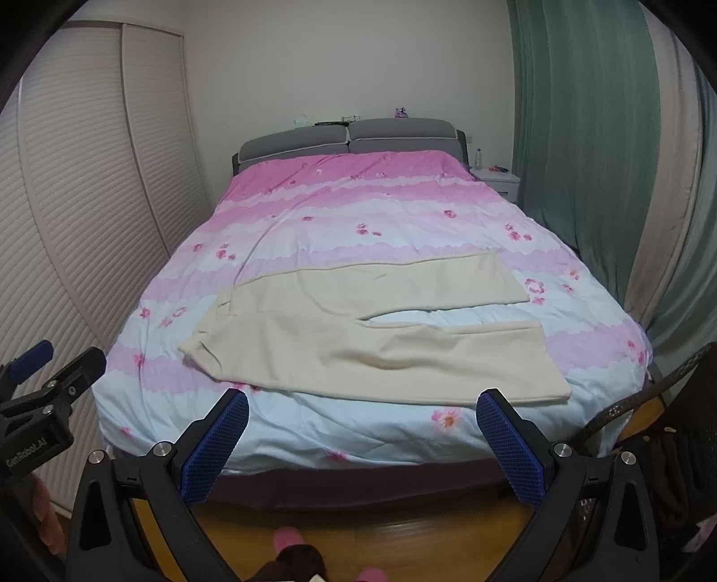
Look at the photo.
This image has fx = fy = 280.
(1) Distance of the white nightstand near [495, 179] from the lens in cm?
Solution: 200 cm.
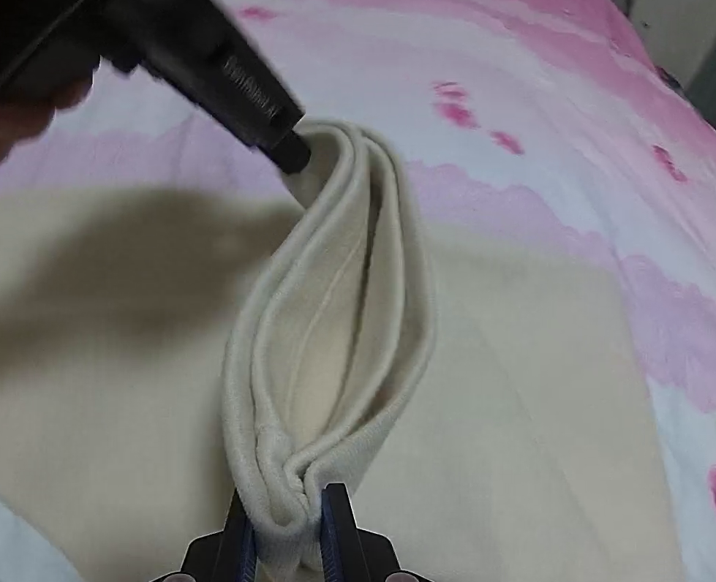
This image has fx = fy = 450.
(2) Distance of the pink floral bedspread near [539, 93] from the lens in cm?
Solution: 51 cm.
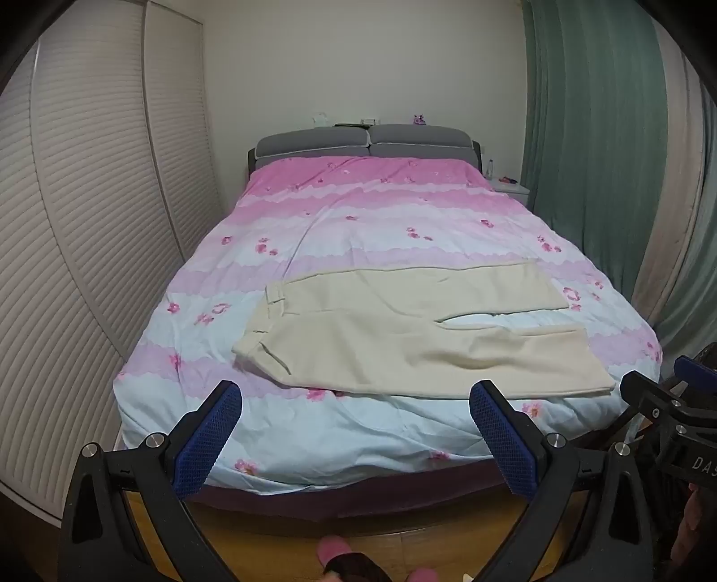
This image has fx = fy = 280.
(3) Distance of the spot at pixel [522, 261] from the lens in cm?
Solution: 85 cm.
